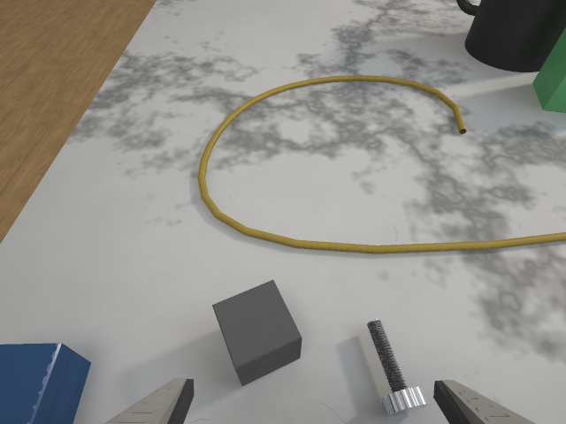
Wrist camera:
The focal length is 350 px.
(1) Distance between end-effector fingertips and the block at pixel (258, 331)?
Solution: 4cm.
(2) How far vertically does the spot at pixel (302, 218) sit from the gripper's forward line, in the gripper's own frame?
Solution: Up: 4cm.
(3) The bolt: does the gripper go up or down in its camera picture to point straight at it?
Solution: Down.
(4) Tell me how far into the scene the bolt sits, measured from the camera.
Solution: 16cm.
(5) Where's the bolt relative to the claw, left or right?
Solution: Right.
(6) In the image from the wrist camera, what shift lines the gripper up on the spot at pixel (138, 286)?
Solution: Left: 10cm, then up: 0cm.
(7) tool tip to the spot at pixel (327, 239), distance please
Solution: 12cm.
